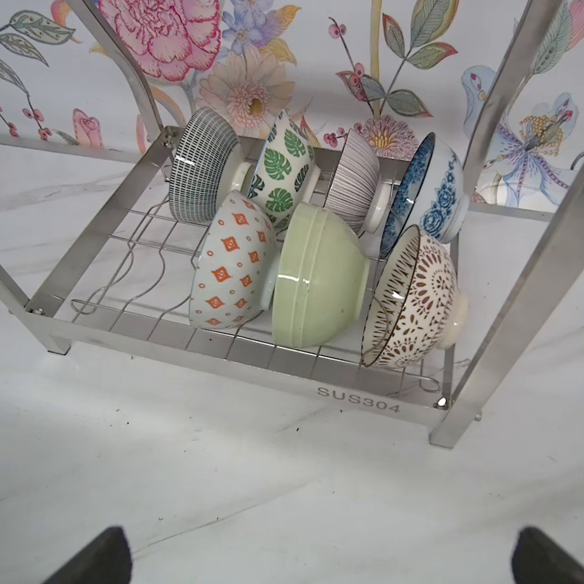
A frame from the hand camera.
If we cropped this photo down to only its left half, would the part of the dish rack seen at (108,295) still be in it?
yes
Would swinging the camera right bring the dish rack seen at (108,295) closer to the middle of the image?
no
